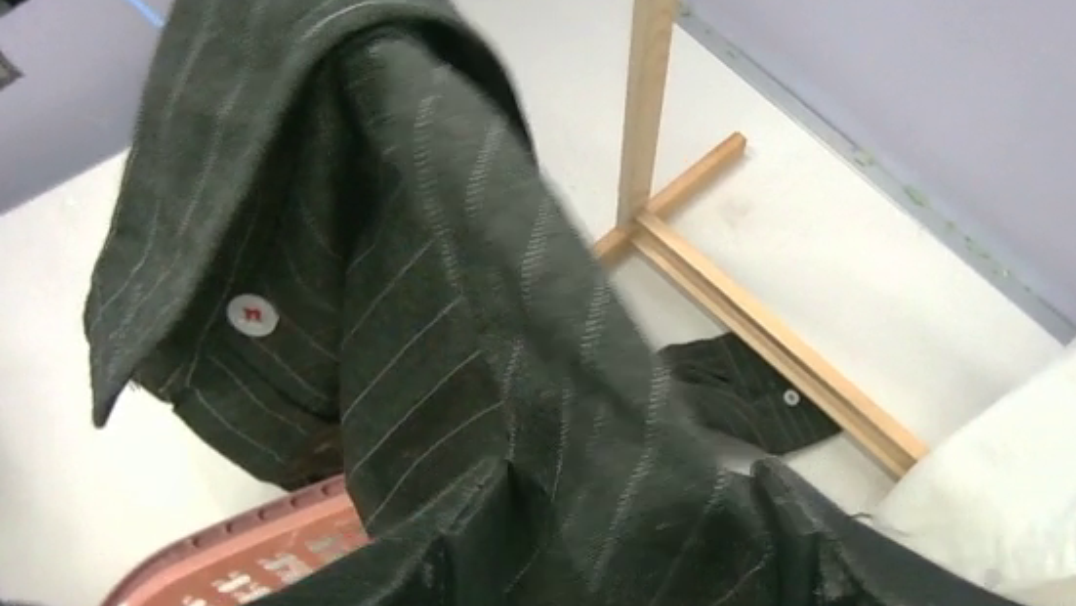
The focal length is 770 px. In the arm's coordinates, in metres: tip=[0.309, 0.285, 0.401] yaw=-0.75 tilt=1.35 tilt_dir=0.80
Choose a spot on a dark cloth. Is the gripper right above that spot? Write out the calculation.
Dark cloth: at (332, 165)
Going straight down, the gripper lands at: (632, 472)
Error right in the image ≈ -0.064 m
Error up in the image ≈ 0.061 m
Image right, in the arm's axes = (cos(yaw), sin(yaw)) = (cos(-0.75), sin(-0.75)) = (0.732, -0.682)
Image up, in the arm's axes = (-sin(yaw), cos(yaw)) = (0.682, 0.732)
Move = error right · image right + error up · image up = -0.064 · (0.732, -0.682) + 0.061 · (0.682, 0.732) = (-0.005, 0.088) m
New position = tip + move = (0.309, 0.285) + (-0.005, 0.088) = (0.304, 0.373) m
Length of the move = √((-0.005)² + 0.088²) = 0.088 m
Lined up (within 0.02 m)? 0.088 ≥ 0.02, so no
